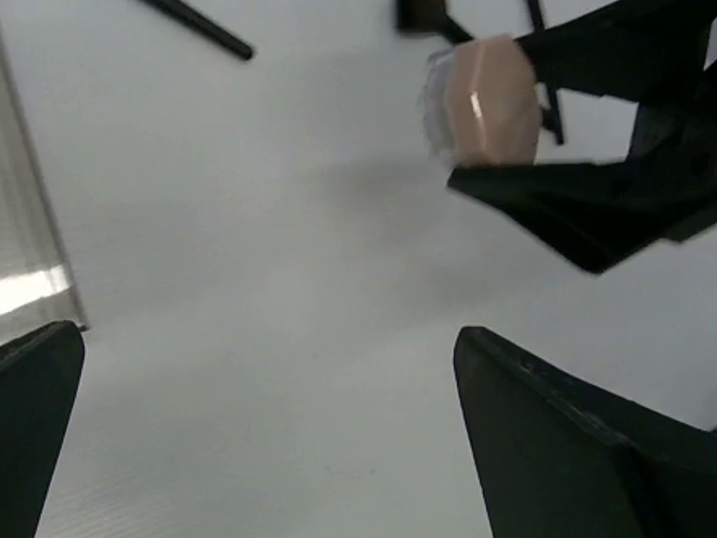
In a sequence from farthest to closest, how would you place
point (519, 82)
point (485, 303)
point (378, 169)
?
point (485, 303), point (378, 169), point (519, 82)

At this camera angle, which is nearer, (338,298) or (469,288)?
(338,298)

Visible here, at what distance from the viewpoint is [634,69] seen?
0.995 ft

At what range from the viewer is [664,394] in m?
0.603

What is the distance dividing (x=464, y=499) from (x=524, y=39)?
0.314 metres

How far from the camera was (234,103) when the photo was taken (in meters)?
0.414

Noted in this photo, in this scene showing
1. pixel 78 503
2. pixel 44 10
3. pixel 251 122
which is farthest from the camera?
pixel 251 122

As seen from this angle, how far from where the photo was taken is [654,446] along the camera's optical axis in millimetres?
81

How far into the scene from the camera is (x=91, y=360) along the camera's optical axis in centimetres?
34.1

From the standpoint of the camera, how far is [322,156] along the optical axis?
445mm

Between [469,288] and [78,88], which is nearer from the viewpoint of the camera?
[78,88]

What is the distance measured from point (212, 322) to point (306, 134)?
149 mm

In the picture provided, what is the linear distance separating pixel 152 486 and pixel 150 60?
257mm

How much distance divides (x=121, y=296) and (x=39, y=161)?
0.293 ft

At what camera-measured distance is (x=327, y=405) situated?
1.369ft

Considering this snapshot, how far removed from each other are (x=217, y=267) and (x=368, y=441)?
0.155 m

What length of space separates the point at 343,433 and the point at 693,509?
367 millimetres

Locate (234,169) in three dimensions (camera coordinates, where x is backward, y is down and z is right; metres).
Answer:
(-0.407, -0.064, -0.080)

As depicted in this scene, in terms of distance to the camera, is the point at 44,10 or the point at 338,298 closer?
the point at 44,10

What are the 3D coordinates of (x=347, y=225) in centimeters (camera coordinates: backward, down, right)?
(-44.8, -3.1, -0.9)

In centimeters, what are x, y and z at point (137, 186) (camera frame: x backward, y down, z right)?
(-37.0, -5.0, -13.3)

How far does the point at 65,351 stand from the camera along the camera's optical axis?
0.444 feet

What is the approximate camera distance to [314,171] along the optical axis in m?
0.440
